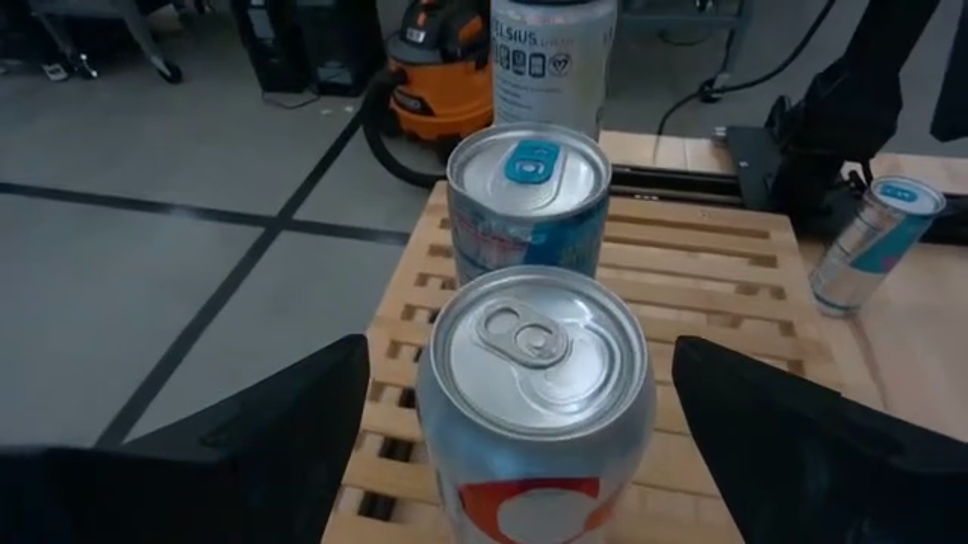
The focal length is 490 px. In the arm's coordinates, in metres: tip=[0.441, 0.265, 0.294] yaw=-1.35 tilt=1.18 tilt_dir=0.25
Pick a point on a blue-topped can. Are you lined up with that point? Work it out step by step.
Blue-topped can: pixel (902, 204)
Where the gripper would land if it went straight down: (533, 380)
Gap right in the image ≈ 0.314 m
Gap up in the image ≈ 0.262 m
Image right, in the arm's axes = (cos(yaw), sin(yaw)) = (cos(-1.35), sin(-1.35)) = (0.219, -0.976)
Image up, in the arm's axes = (-sin(yaw), cos(yaw)) = (0.976, 0.219)
Move = gap right × image right + gap up × image up = 0.314 × (0.219, -0.976) + 0.262 × (0.976, 0.219) = (0.324, -0.249) m
Goal = tip + move = (0.441, 0.265) + (0.324, -0.249) = (0.765, 0.016) m
Distance to move = √(0.324² + (-0.249)²) = 0.409 m
Lined up (within 0.02 m)? 0.409 ≥ 0.02, so no
